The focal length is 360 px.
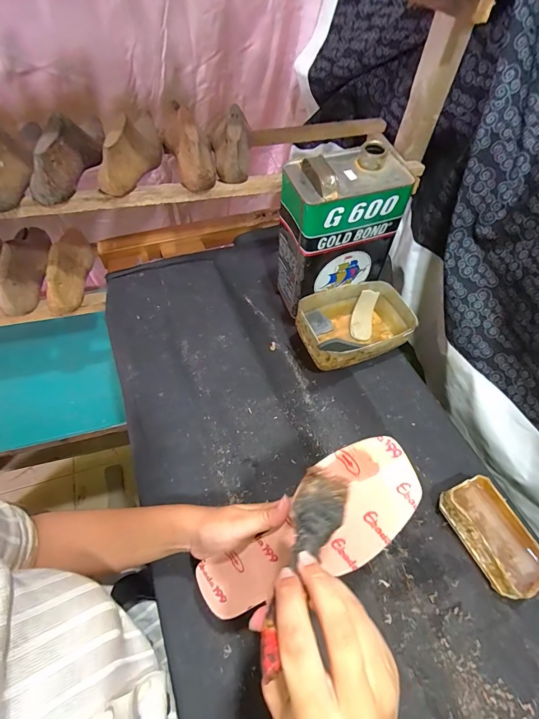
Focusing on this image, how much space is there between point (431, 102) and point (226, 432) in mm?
660

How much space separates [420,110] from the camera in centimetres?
63.9

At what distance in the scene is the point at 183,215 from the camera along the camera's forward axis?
3.135 feet

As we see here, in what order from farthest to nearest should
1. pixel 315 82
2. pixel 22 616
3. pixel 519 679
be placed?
pixel 315 82, pixel 519 679, pixel 22 616

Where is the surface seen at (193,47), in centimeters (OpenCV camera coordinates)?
(-15.0, -61.9, 70.4)

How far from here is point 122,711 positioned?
0.775 ft

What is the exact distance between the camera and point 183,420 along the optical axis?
0.526 m

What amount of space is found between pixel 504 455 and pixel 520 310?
0.876 ft

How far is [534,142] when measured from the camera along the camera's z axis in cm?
53.3

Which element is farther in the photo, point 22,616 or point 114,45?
point 114,45

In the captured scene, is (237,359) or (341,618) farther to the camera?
(237,359)

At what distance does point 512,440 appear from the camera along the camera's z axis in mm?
631

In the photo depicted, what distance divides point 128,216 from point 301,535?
907 mm

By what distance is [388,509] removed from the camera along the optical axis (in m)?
0.303

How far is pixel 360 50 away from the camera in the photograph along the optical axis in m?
0.700

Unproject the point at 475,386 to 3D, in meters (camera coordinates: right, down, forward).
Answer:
(0.385, 0.050, 0.666)

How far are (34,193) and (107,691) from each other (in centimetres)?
56.6

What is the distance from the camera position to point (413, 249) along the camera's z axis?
77.2 cm

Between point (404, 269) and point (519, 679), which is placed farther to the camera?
point (404, 269)

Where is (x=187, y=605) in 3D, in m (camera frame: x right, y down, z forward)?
(-0.092, 0.276, 0.399)

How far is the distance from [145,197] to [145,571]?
0.528 meters

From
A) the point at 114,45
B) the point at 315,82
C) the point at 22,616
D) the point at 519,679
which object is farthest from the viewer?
the point at 315,82
